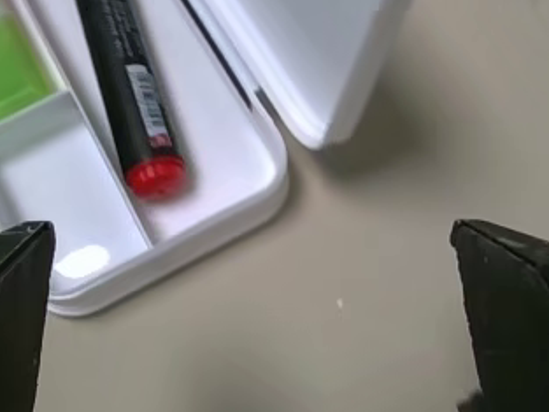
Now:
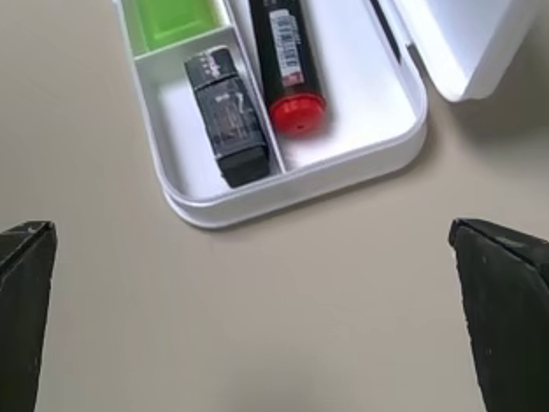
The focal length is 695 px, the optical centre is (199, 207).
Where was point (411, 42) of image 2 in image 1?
[259, 88]
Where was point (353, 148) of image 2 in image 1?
[225, 205]
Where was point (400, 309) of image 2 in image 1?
[295, 370]
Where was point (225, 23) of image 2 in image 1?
[60, 88]
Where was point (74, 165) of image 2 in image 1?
out of view
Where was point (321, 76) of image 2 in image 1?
[178, 133]
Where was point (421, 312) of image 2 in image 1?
[317, 369]
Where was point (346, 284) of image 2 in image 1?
[236, 353]
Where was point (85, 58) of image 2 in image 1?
out of view
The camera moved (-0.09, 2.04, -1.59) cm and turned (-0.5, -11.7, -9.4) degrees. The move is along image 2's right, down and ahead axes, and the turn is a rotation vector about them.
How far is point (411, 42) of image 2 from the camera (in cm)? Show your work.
In image 1: (259, 88)
Lens distortion: small
With the camera's turn undone = (259, 88) rotated by (0.5, 11.7, 9.4) degrees = (427, 100)
Disparity in y = 100 - 42 = 58 px
Pixels from centre = 100 - 207 = -107 px
Depth = (focal length * move down - pixels from centre * move ahead) / disparity = (695 * 2.04 - (-107) * (-1.59)) / 58 = (1417.8 - 170.13) / 58 = 1247.67 / 58 = 21.5 cm
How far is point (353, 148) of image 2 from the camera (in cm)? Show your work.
In image 1: (225, 205)
Lens distortion: small
With the camera's turn undone = (225, 205) rotated by (0.5, 11.7, 9.4) degrees = (370, 215)
Disparity in y = 215 - 148 = 67 px
Pixels from centre = 215 - 207 = 8 px
Depth = (focal length * move down - pixels from centre * move ahead) / disparity = (695 * 2.04 - 8 * (-1.59)) / 67 = (1417.8 - (-12.72)) / 67 = 1430.52 / 67 = 21.4 cm
